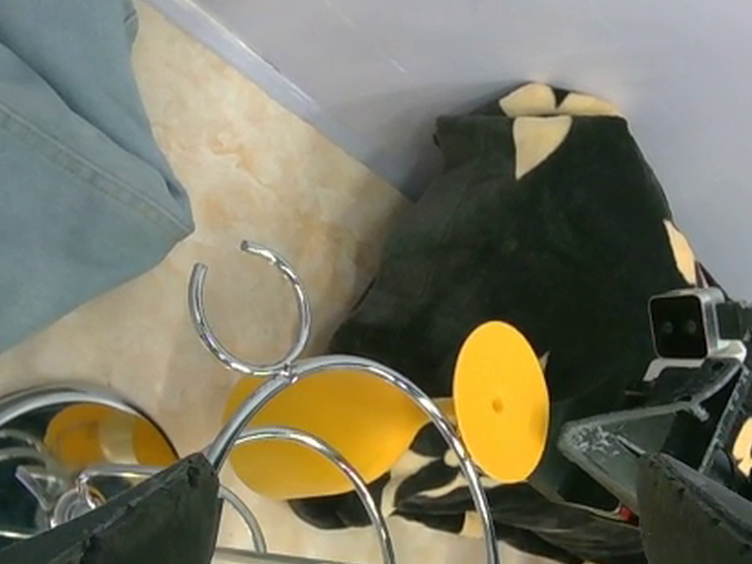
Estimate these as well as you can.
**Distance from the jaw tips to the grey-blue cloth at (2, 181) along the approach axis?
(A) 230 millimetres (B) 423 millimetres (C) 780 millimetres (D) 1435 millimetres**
A

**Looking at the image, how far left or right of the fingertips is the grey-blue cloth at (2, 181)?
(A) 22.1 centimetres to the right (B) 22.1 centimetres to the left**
B

